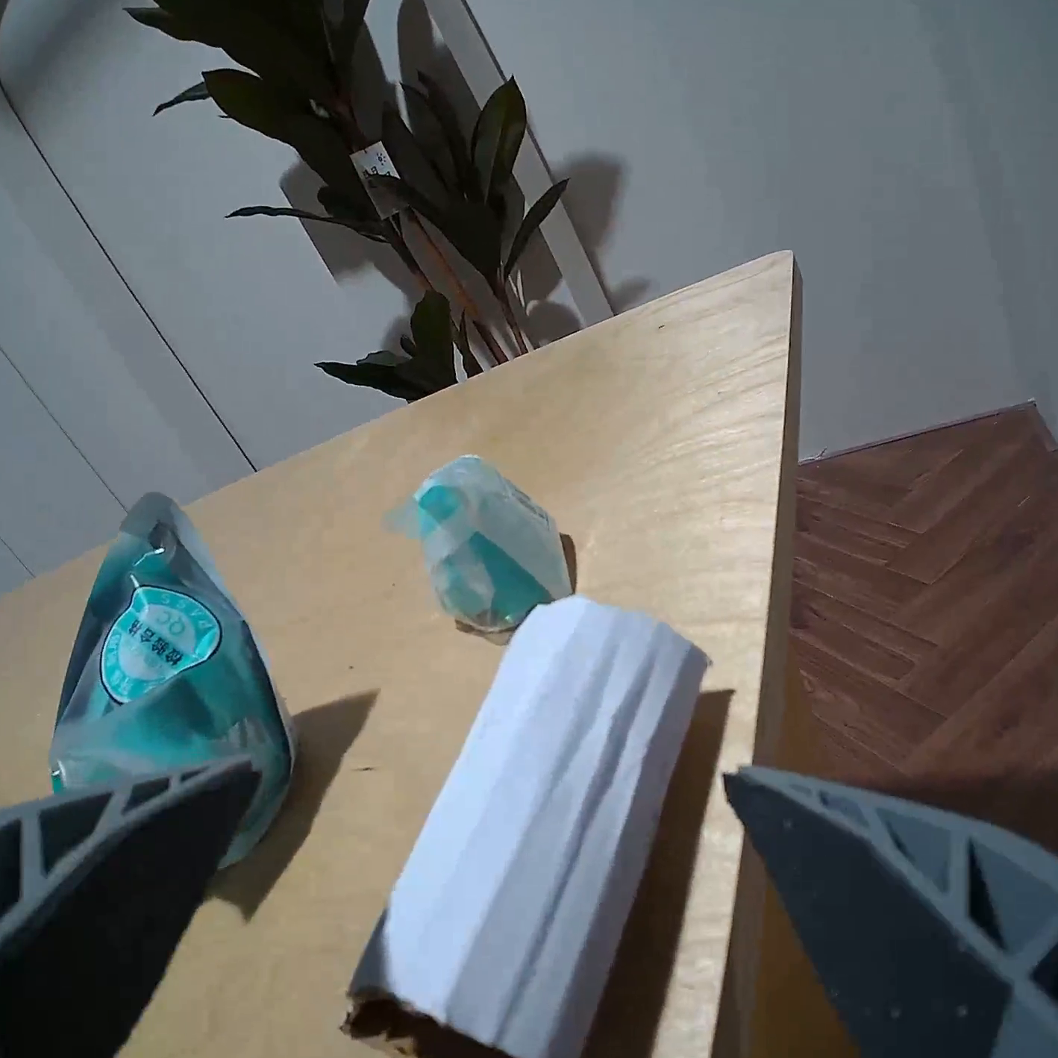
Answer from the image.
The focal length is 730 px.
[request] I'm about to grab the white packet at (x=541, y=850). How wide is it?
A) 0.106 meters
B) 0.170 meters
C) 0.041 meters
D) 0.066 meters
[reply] C)
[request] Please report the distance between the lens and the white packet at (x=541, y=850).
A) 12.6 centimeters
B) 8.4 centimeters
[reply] A)
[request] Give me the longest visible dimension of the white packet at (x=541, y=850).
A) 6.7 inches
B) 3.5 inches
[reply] B)
